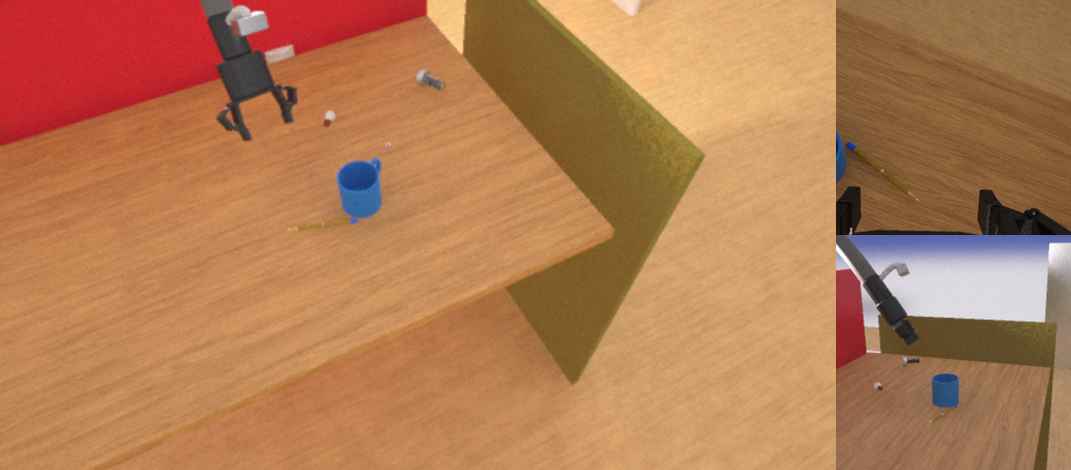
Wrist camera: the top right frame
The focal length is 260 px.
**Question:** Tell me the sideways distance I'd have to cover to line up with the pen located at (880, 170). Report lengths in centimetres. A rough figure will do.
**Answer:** Left: 6cm

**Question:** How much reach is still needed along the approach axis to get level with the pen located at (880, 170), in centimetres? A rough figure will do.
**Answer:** About 21cm

